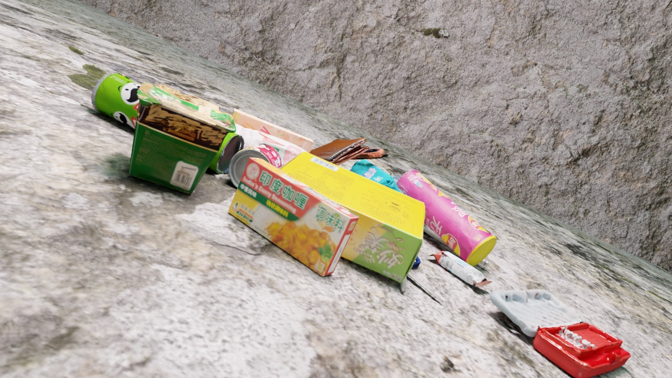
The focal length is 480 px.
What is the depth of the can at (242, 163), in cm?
74.6
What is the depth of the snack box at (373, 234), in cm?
67.7
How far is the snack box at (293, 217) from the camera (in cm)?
57.5
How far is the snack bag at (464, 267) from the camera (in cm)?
78.1
